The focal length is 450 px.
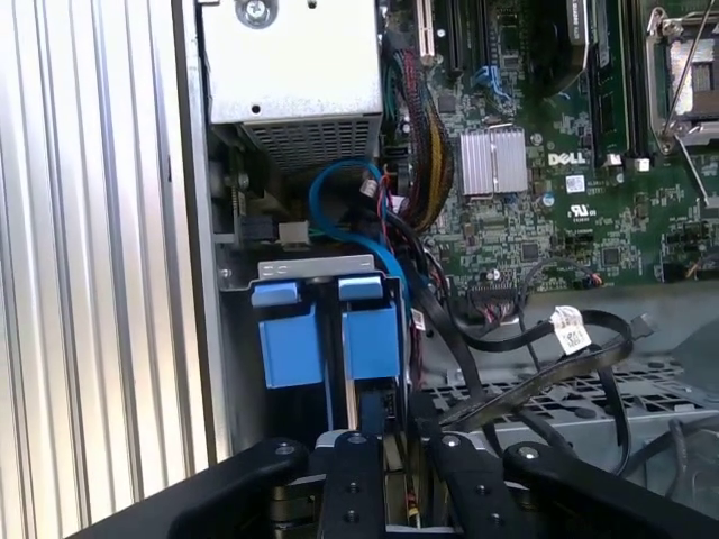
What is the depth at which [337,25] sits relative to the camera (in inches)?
6.24

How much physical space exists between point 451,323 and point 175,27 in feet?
0.53

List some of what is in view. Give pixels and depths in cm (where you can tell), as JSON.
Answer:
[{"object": "blue cable", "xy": [316, 202]}, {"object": "grey sheet-metal cage", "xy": [319, 270], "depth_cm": 16.9}, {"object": "disk", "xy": [372, 337], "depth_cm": 17.0}]

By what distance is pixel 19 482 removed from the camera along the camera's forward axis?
32.3 cm

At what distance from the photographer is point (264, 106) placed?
6.23 inches

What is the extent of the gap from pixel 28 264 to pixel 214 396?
25.3cm

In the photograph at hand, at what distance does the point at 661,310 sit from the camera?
32.1 centimetres

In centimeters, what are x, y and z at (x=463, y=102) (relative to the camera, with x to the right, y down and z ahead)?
(7.0, -11.8, 30.2)

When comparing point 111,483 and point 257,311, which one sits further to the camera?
point 111,483

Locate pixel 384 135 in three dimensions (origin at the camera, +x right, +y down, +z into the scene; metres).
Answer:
(0.016, -0.093, 0.297)

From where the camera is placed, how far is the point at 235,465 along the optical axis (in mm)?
101

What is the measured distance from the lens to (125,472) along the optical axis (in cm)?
32.6

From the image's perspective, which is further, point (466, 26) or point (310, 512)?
point (466, 26)

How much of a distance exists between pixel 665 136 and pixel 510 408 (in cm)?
25.0

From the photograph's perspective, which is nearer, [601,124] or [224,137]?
[224,137]

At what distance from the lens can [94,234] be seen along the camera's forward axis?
1.051 feet

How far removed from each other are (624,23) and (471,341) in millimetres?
234

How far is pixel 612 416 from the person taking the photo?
23.5cm
